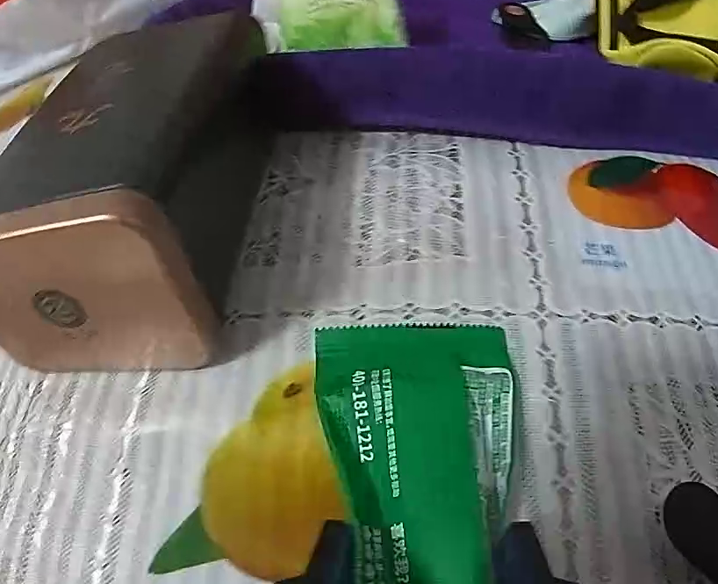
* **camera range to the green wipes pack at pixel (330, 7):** 0.226 meters.
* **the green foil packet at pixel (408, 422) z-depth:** 0.127 meters.
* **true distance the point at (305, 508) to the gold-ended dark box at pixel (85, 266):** 0.082 meters.
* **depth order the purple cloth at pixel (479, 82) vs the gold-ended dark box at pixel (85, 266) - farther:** The purple cloth.
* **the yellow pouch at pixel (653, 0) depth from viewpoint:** 0.212 meters.
